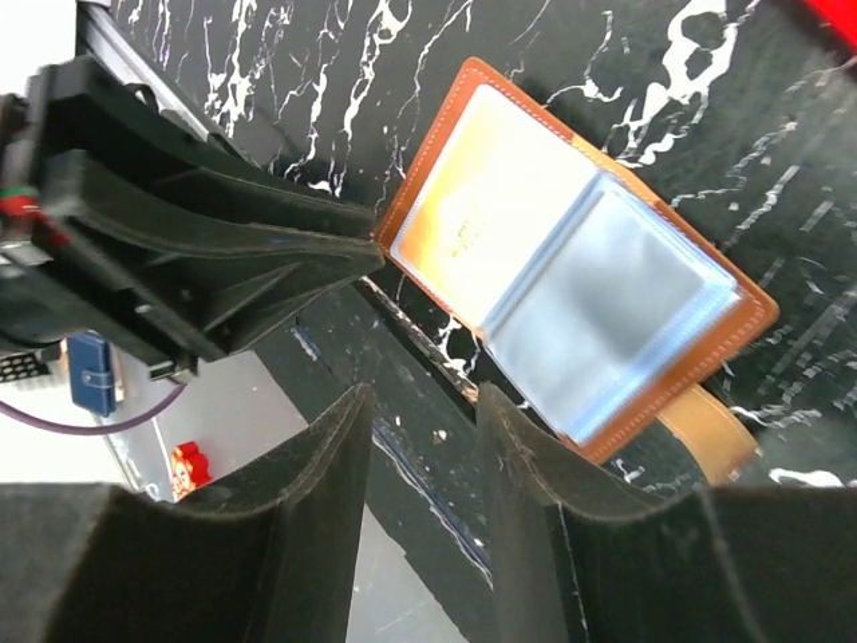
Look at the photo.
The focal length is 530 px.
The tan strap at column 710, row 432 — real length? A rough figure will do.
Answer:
0.03m
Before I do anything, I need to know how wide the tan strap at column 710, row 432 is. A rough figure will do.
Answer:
0.02m
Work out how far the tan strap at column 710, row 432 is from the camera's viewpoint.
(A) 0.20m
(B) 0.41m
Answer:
(A) 0.20m
